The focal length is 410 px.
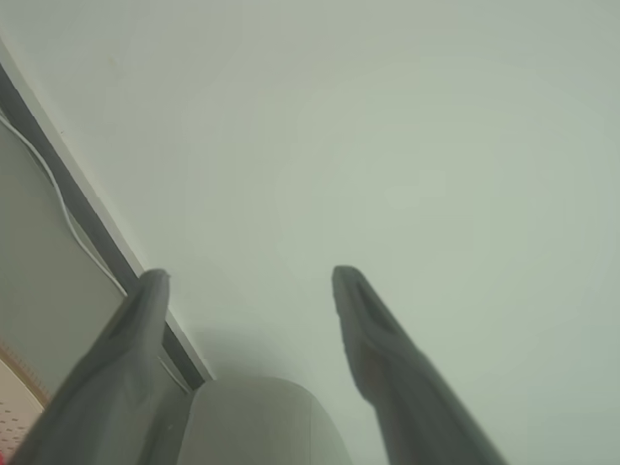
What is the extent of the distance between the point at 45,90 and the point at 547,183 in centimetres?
78.0

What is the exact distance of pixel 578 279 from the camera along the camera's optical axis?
0.740 m

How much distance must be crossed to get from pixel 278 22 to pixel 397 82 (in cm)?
17.9

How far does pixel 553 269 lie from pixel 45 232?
2.791ft

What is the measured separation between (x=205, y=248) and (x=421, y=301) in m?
0.411

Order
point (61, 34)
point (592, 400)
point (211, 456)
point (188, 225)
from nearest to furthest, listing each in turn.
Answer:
point (61, 34)
point (211, 456)
point (188, 225)
point (592, 400)

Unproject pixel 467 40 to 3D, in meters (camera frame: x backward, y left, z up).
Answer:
(-0.554, -0.201, 0.246)

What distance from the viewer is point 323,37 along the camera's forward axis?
55.5 cm

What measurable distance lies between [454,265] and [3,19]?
0.807 m

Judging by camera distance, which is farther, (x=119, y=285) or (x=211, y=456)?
(x=119, y=285)

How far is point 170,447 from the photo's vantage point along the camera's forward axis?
0.679 meters

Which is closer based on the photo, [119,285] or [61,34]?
[61,34]

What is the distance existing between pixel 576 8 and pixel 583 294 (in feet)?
1.532

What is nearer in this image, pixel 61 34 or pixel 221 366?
pixel 61 34

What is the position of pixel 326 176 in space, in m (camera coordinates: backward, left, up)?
(-0.660, -0.026, 0.089)

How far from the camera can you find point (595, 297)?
0.759 m

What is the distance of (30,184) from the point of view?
2.049 ft

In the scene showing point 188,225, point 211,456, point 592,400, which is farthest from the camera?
point 592,400

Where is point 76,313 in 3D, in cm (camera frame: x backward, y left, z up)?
(-64.8, 39.4, -13.7)

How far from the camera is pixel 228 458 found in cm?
62.2

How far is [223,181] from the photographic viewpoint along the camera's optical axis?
671 millimetres

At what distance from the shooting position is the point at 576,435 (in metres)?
0.949

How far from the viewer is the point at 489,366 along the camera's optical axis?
2.810 feet
